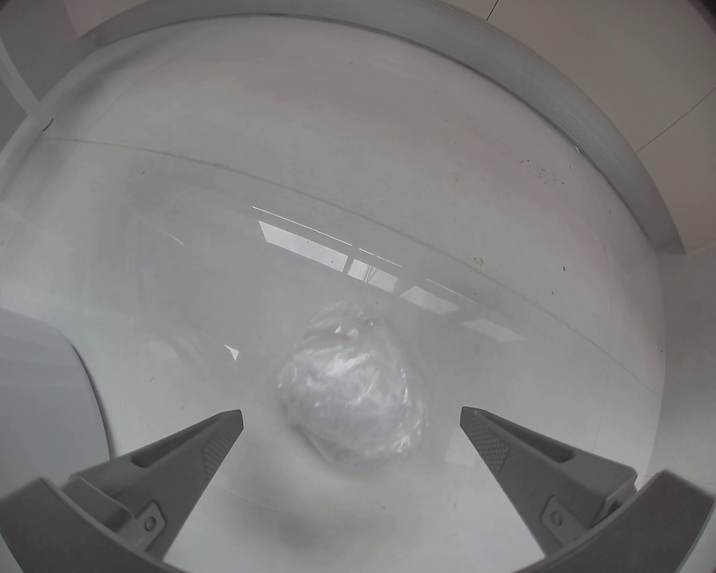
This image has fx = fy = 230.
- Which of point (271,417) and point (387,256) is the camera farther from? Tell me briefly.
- Point (387,256) is further.
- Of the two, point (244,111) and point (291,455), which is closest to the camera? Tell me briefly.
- Point (291,455) is closer.
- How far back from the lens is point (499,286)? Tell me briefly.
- Roughly 0.180m.
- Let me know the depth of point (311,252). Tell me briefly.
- Maybe 0.155m.
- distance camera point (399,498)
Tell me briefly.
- Point (399,498) sits about 0.119m away.
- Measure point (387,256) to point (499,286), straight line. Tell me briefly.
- Just about 0.106m.
